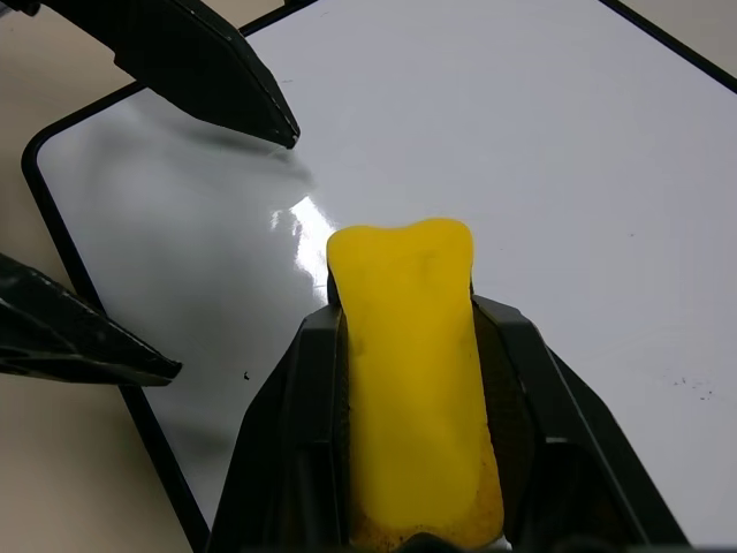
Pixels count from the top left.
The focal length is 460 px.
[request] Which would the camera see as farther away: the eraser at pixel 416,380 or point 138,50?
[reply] Point 138,50
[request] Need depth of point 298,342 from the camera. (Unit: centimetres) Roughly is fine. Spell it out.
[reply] Eight centimetres
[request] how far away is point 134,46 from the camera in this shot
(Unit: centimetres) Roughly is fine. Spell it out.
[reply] Twelve centimetres
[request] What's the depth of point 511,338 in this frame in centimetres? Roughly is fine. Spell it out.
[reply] Eight centimetres
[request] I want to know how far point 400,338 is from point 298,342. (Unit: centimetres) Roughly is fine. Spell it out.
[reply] Two centimetres
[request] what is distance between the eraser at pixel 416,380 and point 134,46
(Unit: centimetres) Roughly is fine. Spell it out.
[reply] Eleven centimetres
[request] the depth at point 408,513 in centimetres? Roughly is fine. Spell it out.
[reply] Eight centimetres
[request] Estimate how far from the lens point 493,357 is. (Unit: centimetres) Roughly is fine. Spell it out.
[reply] Eight centimetres
